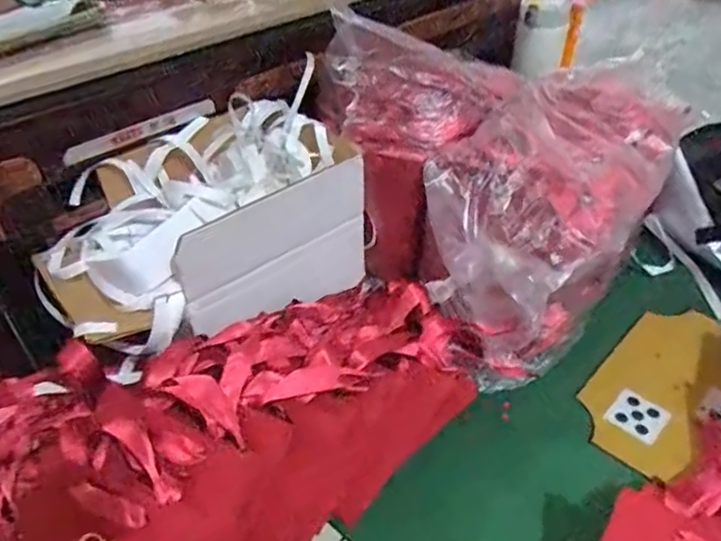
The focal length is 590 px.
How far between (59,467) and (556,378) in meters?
0.424

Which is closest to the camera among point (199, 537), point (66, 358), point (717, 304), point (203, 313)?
point (199, 537)

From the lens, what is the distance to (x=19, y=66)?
466mm

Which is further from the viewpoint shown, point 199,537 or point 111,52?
point 111,52

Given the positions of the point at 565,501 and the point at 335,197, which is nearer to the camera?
the point at 565,501

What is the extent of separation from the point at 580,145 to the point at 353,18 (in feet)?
0.755

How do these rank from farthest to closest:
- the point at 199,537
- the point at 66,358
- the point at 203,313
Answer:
the point at 203,313
the point at 66,358
the point at 199,537

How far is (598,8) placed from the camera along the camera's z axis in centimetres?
235.3

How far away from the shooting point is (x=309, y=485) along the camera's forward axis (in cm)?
43.9

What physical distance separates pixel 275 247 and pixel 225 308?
0.069 meters

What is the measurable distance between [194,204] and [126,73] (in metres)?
0.142

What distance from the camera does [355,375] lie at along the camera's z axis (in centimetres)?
44.8

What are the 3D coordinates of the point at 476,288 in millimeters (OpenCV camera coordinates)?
(105, 16, 536)

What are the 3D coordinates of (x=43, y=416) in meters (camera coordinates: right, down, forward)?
(-0.278, 0.128, 0.520)

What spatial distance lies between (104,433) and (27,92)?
278 mm

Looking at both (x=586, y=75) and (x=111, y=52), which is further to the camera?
(x=586, y=75)

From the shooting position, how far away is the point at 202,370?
0.447 m

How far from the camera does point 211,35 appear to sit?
56.0cm

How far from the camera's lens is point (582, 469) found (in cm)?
49.0

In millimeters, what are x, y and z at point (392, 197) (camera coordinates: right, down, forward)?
(32, -74, 598)

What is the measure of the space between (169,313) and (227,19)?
0.959 ft

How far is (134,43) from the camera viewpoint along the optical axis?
1.740 feet

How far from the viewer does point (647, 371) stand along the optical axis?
1.832 feet
